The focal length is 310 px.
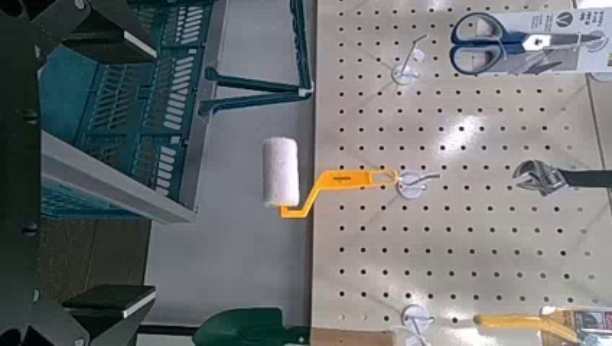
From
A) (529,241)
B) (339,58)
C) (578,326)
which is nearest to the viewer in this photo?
(578,326)

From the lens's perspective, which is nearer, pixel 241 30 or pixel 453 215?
pixel 453 215

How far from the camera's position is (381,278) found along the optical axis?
1.367 ft

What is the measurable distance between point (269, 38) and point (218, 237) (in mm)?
350

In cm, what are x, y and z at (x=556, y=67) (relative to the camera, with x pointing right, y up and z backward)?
(31.0, 13.5, -38.5)

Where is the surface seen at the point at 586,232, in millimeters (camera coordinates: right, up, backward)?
(369, -77, -409)

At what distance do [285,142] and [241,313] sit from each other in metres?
0.195

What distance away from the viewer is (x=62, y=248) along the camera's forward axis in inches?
13.31

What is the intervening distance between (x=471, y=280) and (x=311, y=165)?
0.272m

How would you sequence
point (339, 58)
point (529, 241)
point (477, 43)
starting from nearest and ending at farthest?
point (477, 43) → point (529, 241) → point (339, 58)

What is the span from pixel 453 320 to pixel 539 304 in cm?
10.9

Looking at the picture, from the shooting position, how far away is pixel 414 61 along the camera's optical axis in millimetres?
483

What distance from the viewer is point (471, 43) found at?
0.385 m

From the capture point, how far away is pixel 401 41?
0.491 meters

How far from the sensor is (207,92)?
0.349m

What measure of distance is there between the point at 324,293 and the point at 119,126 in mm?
324

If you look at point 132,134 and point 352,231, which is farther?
point 352,231

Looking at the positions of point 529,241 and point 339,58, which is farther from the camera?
point 339,58

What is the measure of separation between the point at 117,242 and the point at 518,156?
1.862 feet

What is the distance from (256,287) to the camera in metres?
0.455

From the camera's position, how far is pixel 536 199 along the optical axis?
1.387ft

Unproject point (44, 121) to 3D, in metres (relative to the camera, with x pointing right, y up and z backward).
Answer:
(-0.264, 0.054, -0.310)

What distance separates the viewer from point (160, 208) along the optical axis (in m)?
0.255
